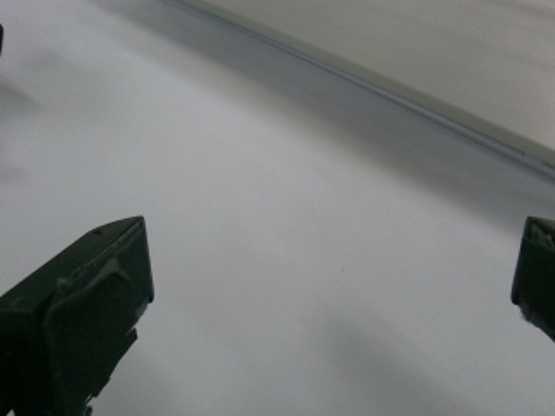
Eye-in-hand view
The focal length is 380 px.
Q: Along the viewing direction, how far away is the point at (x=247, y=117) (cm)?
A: 23.8
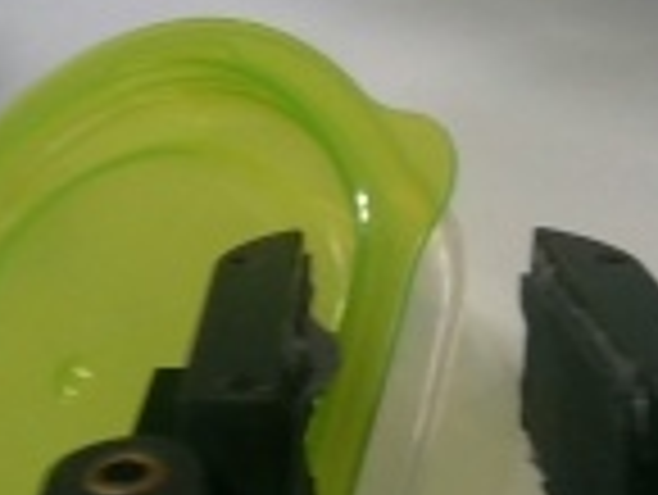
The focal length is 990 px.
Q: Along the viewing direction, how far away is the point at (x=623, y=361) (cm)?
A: 7.7
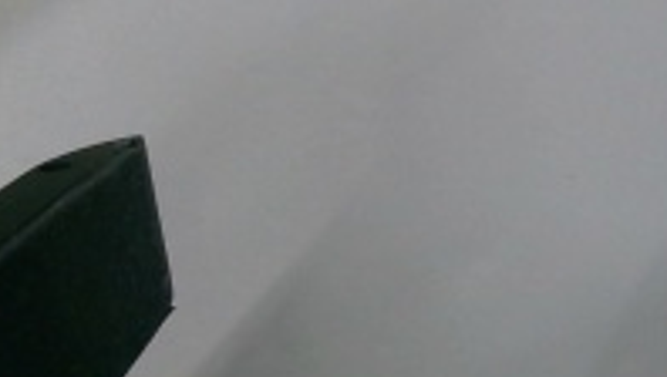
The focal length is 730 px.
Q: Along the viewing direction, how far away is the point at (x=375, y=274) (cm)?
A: 11.8
